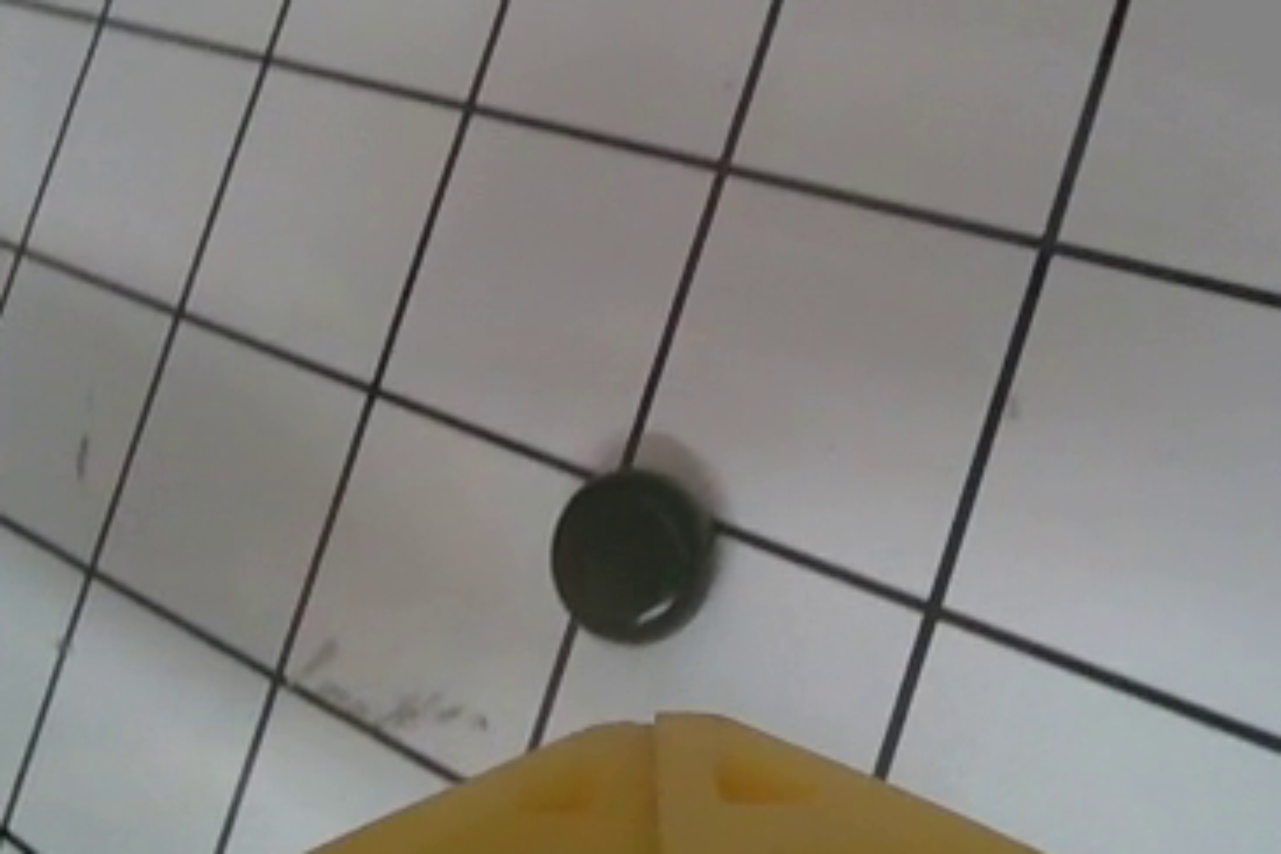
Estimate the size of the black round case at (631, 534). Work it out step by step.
Physical size ≈ 4.7 cm
Endpoints: (631, 470), (631, 642)
Size in the image = 642 − 470 = 172 px
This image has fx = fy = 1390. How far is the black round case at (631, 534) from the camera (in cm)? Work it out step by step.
Distance = focal length × physical size / size in the image = 1390 × 4.7 / 172 = 38.0 cm
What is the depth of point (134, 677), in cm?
48.8
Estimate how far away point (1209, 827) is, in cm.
31.9
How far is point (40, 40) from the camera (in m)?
0.587
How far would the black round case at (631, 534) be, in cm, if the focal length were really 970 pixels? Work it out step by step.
Distance = focal length × physical size / size in the image = 970 × 4.7 / 172 = 26.5 cm
